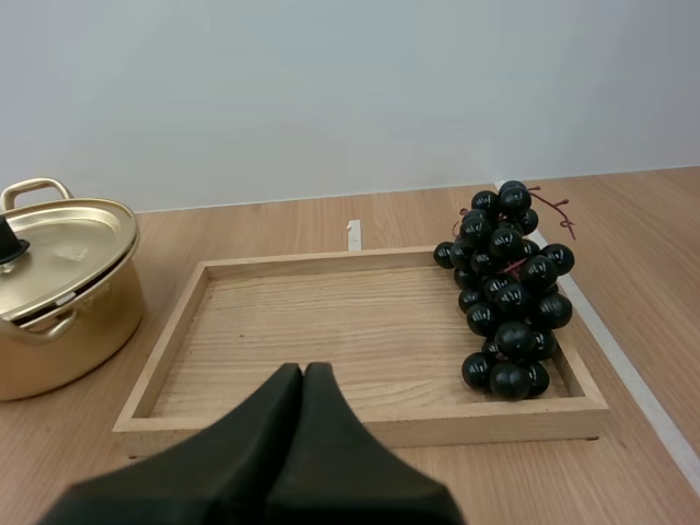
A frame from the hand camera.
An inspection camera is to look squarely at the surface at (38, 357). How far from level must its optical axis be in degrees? 14
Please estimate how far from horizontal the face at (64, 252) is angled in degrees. 13
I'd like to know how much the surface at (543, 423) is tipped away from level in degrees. 87
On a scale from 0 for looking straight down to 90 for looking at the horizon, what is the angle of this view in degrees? 55
